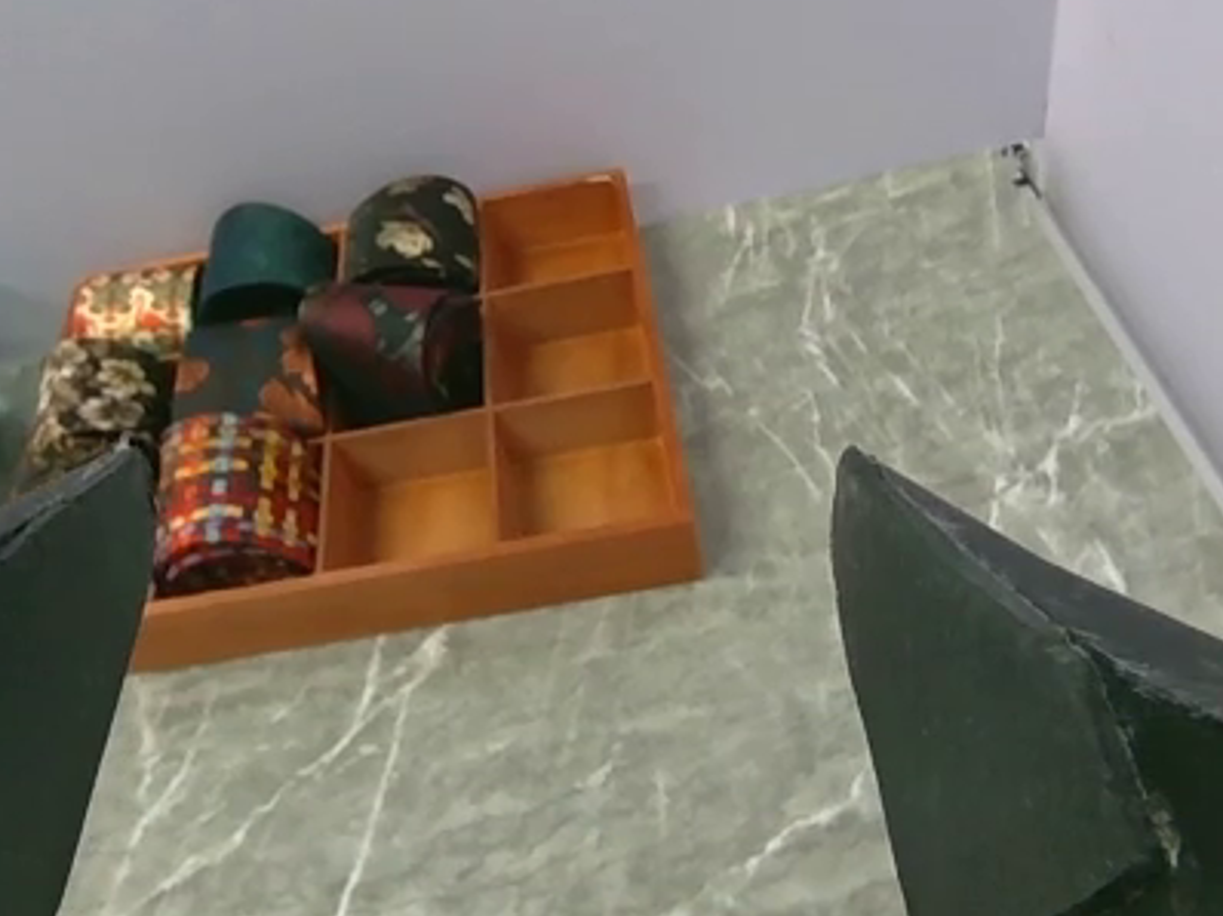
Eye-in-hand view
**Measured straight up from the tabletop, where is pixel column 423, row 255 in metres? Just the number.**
0.075

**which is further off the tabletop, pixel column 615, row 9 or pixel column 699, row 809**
pixel column 615, row 9

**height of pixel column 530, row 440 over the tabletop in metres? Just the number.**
0.022

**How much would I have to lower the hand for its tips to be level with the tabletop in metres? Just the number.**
0.378

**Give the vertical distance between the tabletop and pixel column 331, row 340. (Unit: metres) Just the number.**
0.090

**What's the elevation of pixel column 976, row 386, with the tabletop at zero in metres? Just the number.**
0.000

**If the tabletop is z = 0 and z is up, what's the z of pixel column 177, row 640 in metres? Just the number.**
0.023

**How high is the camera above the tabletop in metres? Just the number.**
0.495

